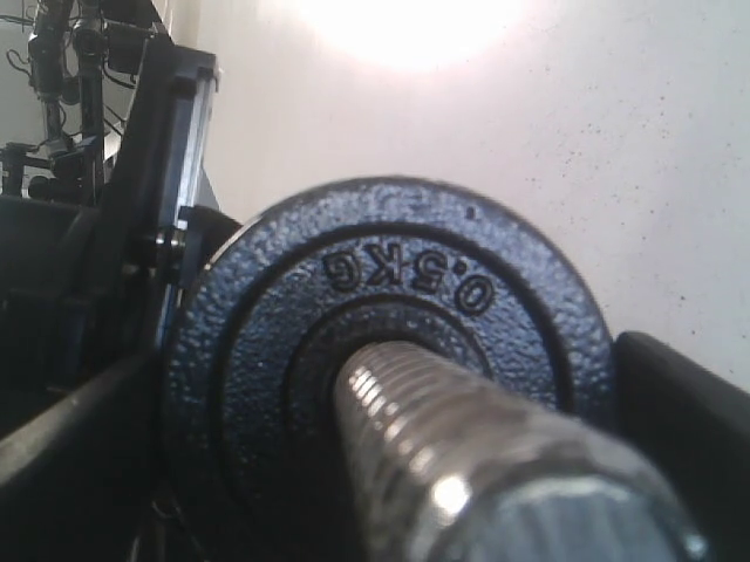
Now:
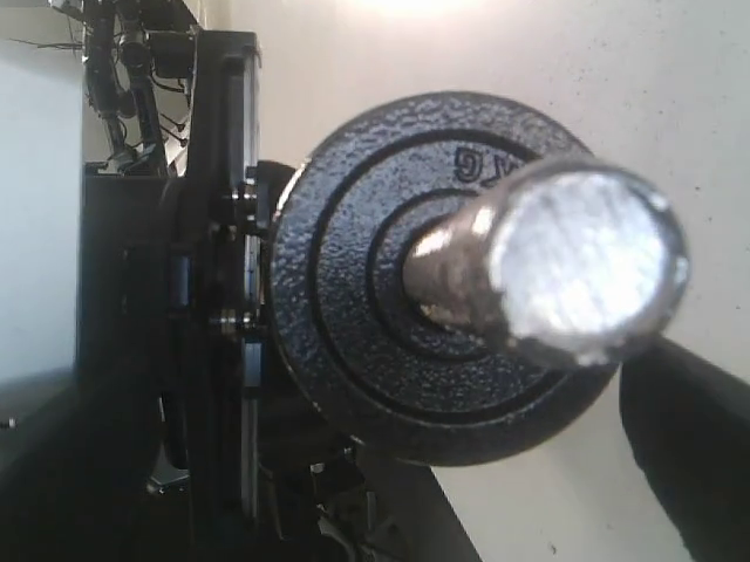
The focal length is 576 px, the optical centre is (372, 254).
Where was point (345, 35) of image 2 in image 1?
[320, 67]
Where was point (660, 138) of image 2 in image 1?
[648, 239]
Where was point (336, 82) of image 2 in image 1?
[303, 112]
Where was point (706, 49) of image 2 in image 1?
[709, 158]
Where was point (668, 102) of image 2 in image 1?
[661, 203]
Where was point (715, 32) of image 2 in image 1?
[722, 142]
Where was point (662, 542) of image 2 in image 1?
out of view
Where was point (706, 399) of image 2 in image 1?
on the gripper
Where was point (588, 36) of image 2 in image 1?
[583, 120]
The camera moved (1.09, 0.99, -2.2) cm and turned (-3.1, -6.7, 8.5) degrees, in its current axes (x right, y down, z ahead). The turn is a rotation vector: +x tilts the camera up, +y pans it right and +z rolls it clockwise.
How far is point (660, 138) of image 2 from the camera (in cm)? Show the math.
Same point in image 1: (648, 239)
Lens distortion: small
Corrected for the turn = (648, 239) rotated by (3.1, 6.7, -8.5) degrees = (729, 157)
Shift in x = 729 - 660 = 69 px
Pixels from centre = 729 - 372 = 357 px
Depth = (focal length · move right - pixels from centre · move ahead) / shift = (576 · 1.09 - 357 · (-2.2)) / 69 = (627.84 - (-785.4)) / 69 = 1413.24 / 69 = 20.5 cm
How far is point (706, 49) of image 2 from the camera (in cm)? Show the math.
Same point in image 1: (709, 158)
Lens distortion: small
Corrected for the turn = (709, 158) rotated by (3.1, 6.7, -8.5) degrees = (789, 58)
Shift in x = 789 - 706 = 83 px
Pixels from centre = 789 - 372 = 417 px
Depth = (focal length · move right - pixels from centre · move ahead) / shift = (576 · 1.09 - 417 · (-2.2)) / 83 = (627.84 - (-917.4)) / 83 = 1545.24 / 83 = 18.6 cm
